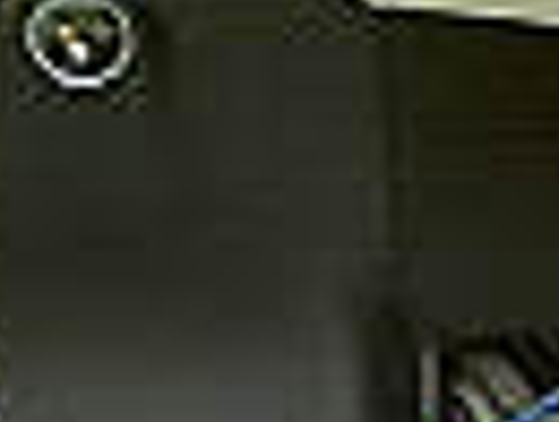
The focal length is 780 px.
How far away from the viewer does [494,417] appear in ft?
1.154

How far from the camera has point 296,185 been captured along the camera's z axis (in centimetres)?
44.7

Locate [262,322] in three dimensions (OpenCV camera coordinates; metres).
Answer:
(-0.008, 0.060, 0.422)

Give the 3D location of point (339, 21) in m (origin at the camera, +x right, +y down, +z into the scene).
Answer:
(0.038, -0.115, 0.479)

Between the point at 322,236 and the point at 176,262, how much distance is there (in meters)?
0.081

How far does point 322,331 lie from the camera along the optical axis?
42.2 centimetres

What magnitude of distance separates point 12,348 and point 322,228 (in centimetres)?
16.9

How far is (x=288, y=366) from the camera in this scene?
415 mm

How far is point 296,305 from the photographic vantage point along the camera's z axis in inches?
16.78

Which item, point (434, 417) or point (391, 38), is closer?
point (434, 417)

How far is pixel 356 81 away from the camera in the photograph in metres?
0.470

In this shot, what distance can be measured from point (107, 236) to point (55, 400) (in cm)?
8.6

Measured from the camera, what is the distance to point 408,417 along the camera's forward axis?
39.6 cm

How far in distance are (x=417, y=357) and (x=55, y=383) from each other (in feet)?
0.596

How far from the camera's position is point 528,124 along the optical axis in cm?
53.6

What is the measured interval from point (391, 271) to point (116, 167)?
16.0 centimetres

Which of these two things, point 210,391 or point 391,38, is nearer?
point 210,391

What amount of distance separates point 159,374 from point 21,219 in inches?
4.17

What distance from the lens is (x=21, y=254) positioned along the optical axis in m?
0.418

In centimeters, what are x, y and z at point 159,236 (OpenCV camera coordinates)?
(-6.3, 1.4, 43.0)
